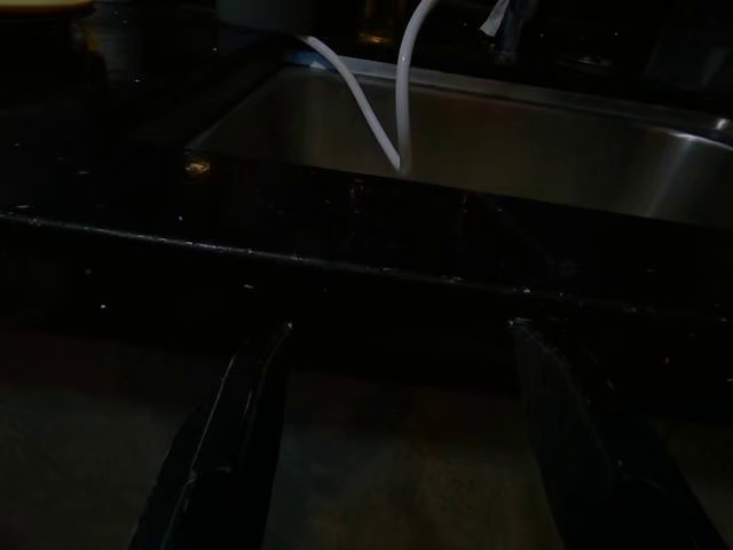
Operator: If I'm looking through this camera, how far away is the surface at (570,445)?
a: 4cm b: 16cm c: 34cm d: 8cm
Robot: d
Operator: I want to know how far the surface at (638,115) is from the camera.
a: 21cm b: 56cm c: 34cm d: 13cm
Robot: b
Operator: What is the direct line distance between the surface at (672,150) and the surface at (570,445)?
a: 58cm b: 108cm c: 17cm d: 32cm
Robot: a
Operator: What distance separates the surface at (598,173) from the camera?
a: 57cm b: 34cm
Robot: a
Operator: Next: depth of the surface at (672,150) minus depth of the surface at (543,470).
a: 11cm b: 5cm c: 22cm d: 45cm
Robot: d
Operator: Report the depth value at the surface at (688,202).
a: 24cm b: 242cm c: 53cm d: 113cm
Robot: c
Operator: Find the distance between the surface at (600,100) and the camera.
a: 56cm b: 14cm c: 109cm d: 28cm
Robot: a
